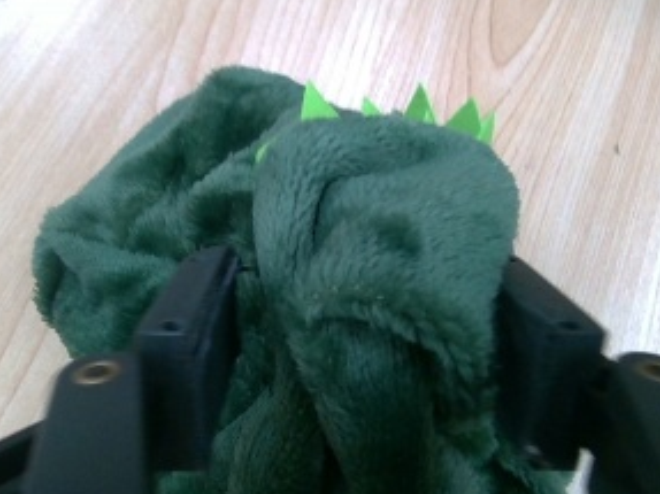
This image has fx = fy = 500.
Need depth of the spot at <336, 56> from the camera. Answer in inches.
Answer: About 8.1 inches.
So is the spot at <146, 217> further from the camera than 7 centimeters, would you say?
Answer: yes
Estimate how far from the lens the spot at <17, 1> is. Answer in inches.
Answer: It's about 8.3 inches away.
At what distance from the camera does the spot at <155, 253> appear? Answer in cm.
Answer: It's roughly 13.3 centimeters from the lens.
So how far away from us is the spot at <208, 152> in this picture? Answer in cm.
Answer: About 13.9 centimeters from the camera.
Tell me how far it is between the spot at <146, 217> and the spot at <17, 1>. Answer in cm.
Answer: I'd say 15.5 centimeters.
